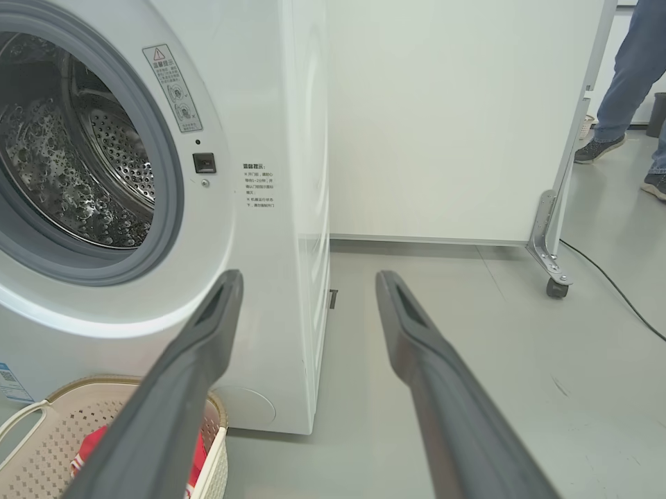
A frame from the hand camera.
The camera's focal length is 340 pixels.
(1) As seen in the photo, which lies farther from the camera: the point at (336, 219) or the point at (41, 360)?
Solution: point at (336, 219)
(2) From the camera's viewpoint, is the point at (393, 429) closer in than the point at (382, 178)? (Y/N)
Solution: Y
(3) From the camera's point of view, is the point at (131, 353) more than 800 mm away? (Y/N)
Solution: N
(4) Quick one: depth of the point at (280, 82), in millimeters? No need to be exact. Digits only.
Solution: 297
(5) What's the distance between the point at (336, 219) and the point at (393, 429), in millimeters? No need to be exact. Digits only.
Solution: 616
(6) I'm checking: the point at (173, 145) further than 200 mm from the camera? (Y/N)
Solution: Y
